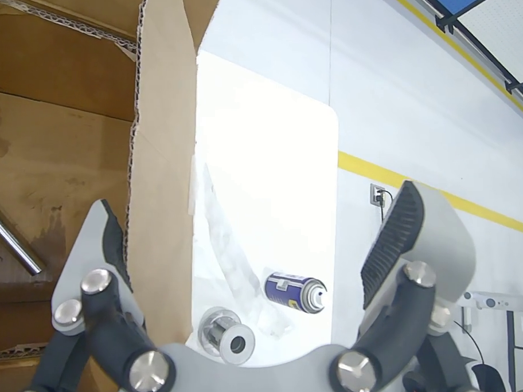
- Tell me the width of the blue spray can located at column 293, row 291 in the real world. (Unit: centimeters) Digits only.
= 3.9
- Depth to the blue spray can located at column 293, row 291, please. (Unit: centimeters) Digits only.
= 35.4
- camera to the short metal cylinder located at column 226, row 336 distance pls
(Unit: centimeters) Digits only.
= 31.6
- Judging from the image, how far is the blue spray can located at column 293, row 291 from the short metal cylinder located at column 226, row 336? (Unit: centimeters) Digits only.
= 9.4
